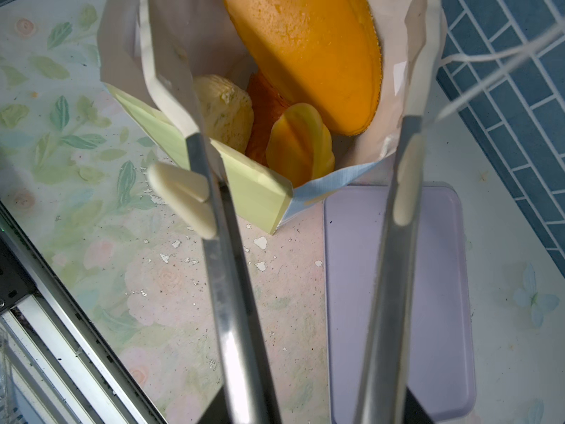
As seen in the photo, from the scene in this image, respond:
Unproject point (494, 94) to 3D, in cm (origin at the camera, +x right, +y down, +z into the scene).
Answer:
(38.4, -20.0, 39.9)

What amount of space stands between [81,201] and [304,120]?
36.6cm

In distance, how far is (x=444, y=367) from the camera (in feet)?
1.274

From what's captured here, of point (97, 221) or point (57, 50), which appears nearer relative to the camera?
point (97, 221)

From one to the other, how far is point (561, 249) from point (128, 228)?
795mm

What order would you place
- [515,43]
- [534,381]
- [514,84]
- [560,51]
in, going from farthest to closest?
[534,381]
[514,84]
[515,43]
[560,51]

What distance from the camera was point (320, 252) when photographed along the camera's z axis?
0.396 metres

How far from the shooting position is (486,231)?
1.416ft

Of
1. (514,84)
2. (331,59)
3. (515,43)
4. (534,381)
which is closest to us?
(331,59)

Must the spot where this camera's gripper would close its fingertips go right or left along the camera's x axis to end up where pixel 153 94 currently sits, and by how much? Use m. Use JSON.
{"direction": "left", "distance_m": 0.057}

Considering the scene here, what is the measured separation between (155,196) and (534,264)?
0.722 m

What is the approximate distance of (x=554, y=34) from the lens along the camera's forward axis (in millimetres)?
303

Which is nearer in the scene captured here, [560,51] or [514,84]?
[560,51]

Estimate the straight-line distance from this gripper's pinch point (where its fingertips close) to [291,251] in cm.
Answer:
30.2

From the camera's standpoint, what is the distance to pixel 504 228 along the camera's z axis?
0.436 metres

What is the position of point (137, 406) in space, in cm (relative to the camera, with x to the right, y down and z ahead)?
(-20.3, 25.8, 35.2)

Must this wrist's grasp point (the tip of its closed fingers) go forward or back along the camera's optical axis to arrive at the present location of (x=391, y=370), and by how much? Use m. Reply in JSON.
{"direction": "back", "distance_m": 0.040}

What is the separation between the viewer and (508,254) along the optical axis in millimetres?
430

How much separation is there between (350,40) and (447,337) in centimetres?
47.0

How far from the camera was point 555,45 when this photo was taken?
30.7cm

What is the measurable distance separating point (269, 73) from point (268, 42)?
2.8 centimetres

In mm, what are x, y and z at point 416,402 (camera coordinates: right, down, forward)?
(37, 50, 61)

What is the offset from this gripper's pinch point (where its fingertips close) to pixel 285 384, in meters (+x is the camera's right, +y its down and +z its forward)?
(-0.004, 0.200, 0.276)

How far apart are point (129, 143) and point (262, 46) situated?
11.43 inches

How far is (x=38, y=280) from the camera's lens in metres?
0.365

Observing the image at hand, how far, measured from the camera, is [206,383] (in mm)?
361

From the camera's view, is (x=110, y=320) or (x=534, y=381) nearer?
(x=110, y=320)
